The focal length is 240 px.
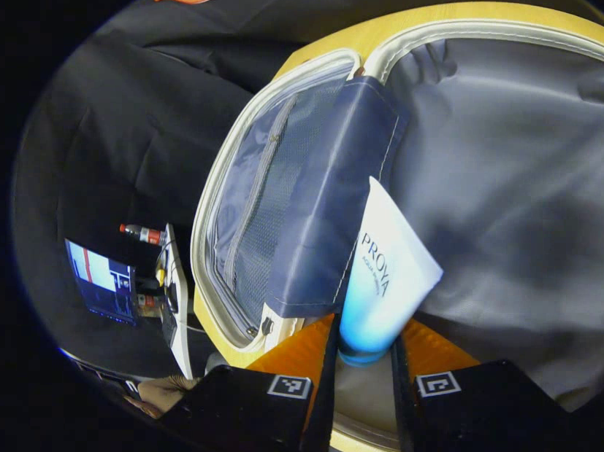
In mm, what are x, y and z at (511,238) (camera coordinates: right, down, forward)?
(103, 9, 81)

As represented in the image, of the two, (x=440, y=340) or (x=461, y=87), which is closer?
(x=440, y=340)

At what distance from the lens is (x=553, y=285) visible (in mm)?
56

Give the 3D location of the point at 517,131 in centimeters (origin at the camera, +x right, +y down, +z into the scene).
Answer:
(11.7, -6.3, 7.7)

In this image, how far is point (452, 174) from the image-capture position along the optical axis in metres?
0.11

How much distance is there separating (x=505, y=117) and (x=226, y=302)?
27.3cm

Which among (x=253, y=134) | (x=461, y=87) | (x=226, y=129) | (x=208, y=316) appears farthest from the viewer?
(x=226, y=129)

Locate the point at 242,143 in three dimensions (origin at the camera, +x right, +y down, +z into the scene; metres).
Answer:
(-0.079, -0.111, 0.263)

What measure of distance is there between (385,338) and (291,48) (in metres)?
0.65

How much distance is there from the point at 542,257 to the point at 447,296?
0.06 meters

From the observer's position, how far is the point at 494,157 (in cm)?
9.1

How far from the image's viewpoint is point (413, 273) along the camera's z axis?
0.214 feet

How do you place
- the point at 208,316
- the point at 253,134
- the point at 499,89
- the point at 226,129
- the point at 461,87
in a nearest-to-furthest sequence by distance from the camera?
the point at 499,89 → the point at 461,87 → the point at 253,134 → the point at 208,316 → the point at 226,129

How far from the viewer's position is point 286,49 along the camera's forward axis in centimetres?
42.1

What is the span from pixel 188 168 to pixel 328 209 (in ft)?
2.60

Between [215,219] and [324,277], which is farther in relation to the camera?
[215,219]

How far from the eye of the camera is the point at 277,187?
7.55 inches

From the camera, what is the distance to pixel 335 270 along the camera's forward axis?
0.380ft

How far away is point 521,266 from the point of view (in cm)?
7.3

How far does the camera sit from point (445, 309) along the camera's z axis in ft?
0.34

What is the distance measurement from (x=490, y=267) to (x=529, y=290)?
27 mm

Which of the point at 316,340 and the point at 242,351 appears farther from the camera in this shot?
the point at 242,351

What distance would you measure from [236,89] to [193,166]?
0.33 metres
